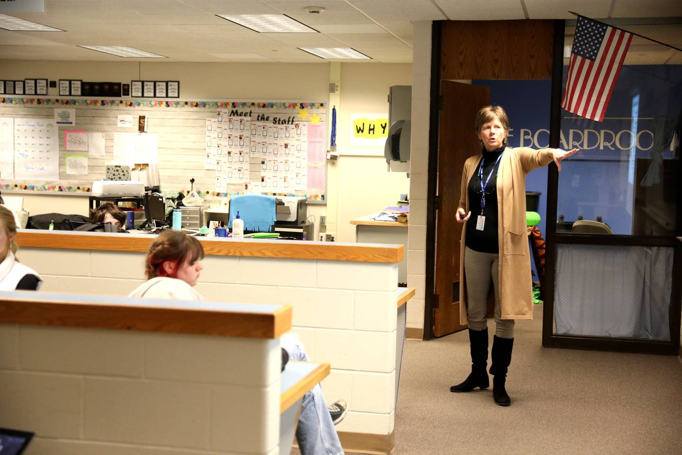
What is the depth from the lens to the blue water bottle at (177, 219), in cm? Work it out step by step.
Opposite edges: (177, 208), (176, 230)
Real size across the view ≈ 17.3 cm
Apparent size = sqrt((177 - 176)^2 + (230 - 208)^2) = 22 px
Focal length ≈ 730 px
Depth = focal length * real size / apparent size = 730 * 17.3 / 22 = 574.0 cm
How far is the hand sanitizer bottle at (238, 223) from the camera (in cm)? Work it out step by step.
Opposite edges: (238, 211), (238, 238)
Real size across the view ≈ 19.5 cm
Apparent size = 238 - 211 = 27 px
Depth = focal length * real size / apparent size = 730 * 19.5 / 27 = 527.2 cm
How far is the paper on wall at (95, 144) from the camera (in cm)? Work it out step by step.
Opposite edges: (96, 132), (96, 157)
Real size across the view ≈ 32.4 cm
Apparent size = 157 - 132 = 25 px
Depth = focal length * real size / apparent size = 730 * 32.4 / 25 = 946.1 cm
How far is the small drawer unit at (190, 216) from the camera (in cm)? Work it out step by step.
Opposite edges: (179, 207), (201, 226)
Real size across the view ≈ 35.0 cm
Apparent size = sqrt((201 - 179)^2 + (226 - 207)^2) = 29 px
Depth = focal length * real size / apparent size = 730 * 35.0 / 29 = 881.0 cm
